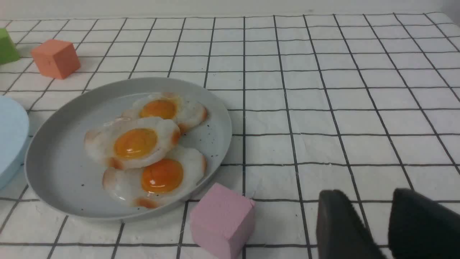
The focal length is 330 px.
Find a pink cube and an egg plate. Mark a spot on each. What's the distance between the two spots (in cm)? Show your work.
Pink cube: at (222, 219), depth ≈ 22.0 cm
Egg plate: at (54, 161), depth ≈ 30.0 cm
Offset across the image ≈ 16.1 cm
Depth offset = 30.0 - 22.0 = 8.0 cm
Total distance = √(offset across the image² + depth offset²) = √(16.1² + 8.0²) = 18.0 cm
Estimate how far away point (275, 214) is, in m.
0.260
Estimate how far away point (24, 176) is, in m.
0.297
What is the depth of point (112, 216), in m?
0.262
